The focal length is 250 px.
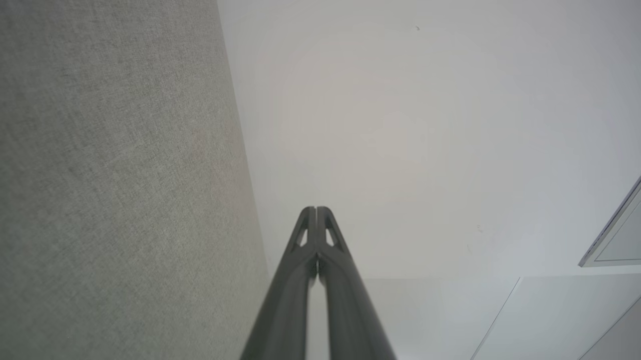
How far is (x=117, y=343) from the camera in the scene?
0.505 feet

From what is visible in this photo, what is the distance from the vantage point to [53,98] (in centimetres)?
11.8
